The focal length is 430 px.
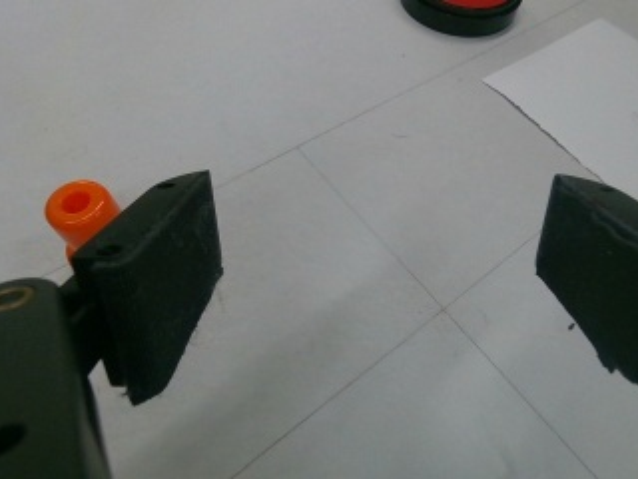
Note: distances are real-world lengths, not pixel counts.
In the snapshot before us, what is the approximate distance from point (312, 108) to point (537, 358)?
139 mm

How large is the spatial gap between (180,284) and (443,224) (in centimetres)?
11.2

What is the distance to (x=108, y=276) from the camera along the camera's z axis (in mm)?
70

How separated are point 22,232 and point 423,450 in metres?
0.15

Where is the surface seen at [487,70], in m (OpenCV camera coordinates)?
(0.087, -0.087, 0.216)

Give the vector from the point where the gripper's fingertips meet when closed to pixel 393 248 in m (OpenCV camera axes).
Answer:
(0.016, 0.008, 0.055)

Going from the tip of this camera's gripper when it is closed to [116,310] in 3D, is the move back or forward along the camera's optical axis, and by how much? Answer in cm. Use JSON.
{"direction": "back", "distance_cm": 3.5}

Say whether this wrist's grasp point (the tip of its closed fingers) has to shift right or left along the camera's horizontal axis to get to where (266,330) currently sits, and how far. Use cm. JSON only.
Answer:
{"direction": "left", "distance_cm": 3.0}

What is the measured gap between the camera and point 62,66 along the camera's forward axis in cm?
20.9

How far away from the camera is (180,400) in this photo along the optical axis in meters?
0.13

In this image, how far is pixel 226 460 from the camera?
0.12m

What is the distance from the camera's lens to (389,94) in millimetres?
205

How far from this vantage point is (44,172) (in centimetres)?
17.6

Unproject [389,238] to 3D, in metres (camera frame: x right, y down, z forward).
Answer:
(0.027, 0.000, 0.164)

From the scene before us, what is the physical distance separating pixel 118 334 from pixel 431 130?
0.16m

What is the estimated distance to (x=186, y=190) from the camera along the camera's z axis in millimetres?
94

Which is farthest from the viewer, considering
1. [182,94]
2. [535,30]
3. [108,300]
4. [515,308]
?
[535,30]

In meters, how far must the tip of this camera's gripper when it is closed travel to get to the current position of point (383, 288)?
0.05

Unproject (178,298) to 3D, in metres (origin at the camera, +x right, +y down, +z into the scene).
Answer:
(-0.027, 0.011, 0.085)

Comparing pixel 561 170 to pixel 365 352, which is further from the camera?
pixel 561 170

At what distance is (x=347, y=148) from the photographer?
0.19 meters

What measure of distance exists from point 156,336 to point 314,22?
8.10 inches

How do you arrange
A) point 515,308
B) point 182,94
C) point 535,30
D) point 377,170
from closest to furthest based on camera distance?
1. point 515,308
2. point 377,170
3. point 182,94
4. point 535,30

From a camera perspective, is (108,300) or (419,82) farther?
(419,82)

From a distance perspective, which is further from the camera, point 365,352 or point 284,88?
point 284,88

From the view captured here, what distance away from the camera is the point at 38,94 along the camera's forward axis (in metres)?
0.20

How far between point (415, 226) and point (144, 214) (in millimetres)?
108
